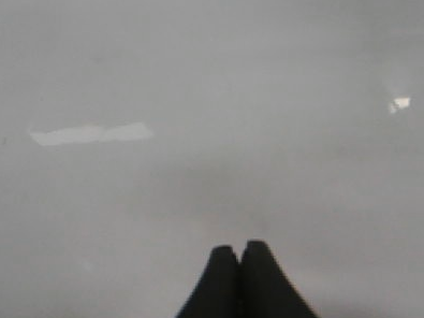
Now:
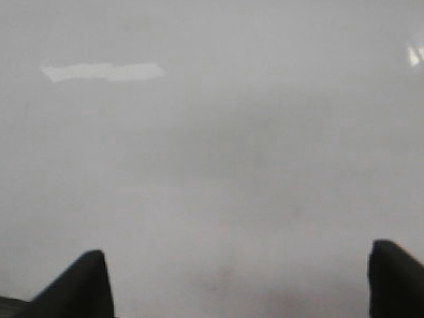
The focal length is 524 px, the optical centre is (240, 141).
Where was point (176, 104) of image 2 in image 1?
[149, 130]
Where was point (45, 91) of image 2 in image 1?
[24, 125]
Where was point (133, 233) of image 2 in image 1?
[111, 262]
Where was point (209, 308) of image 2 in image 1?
out of view
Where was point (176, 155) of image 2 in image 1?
[151, 179]
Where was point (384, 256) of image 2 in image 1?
on the gripper
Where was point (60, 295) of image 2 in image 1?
on the gripper
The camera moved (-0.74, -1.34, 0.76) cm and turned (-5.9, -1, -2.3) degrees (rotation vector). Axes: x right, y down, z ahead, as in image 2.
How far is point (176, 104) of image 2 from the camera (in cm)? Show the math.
Match in image 1: (149, 130)
Lens distortion: small
Without the rotation = (149, 130) rotated by (5.9, 1, 2.3) degrees = (159, 72)
Shift in y = 72 − 104 = -32 px
Pixels from centre = 72 − 141 = -69 px
Depth = (focal length × move down − pixels from centre × move ahead) ÷ shift = (524 × (-1.34) − (-69) × 0.76) ÷ (-32) = (-702.16 − (-52.44)) ÷ (-32) = -649.72 ÷ (-32) = 20.3 cm
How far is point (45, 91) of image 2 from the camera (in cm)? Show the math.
Match in image 1: (24, 125)
Lens distortion: small
Without the rotation = (24, 125) rotated by (5.9, 1, 2.3) degrees = (35, 62)
Shift in y = 62 − 91 = -29 px
Pixels from centre = 62 − 141 = -79 px
Depth = (focal length × move down − pixels from centre × move ahead) ÷ shift = (524 × (-1.34) − (-79) × 0.76) ÷ (-29) = (-702.16 − (-60.04)) ÷ (-29) = -642.12 ÷ (-29) = 22.1 cm
